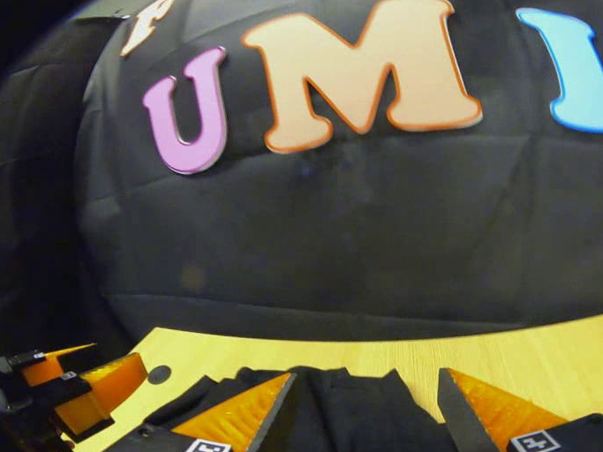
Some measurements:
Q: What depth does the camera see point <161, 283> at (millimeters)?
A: 677 millimeters.
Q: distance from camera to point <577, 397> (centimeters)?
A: 15.1 centimeters.
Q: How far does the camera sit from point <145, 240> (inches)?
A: 25.9 inches.
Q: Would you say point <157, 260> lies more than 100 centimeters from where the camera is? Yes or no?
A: No.
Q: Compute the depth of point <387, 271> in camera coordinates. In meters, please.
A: 0.458 meters.
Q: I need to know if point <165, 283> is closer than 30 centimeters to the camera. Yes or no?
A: No.
